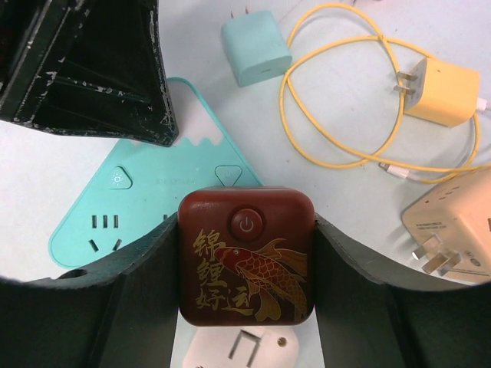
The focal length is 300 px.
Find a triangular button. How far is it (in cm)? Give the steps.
Pixel: (229, 174)
Endpoints: (216, 175), (239, 175)
Size in the image = 239 - 216 = 23 px
True size: about 1.4 cm
Distance = focal length * true size / size in the image = 300 * 1.4 / 23 = 18.3 cm
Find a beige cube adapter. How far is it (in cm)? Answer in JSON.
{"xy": [449, 221], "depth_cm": 17.9}
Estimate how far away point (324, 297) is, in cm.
11.6
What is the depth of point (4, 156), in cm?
21.2
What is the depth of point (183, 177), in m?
0.179
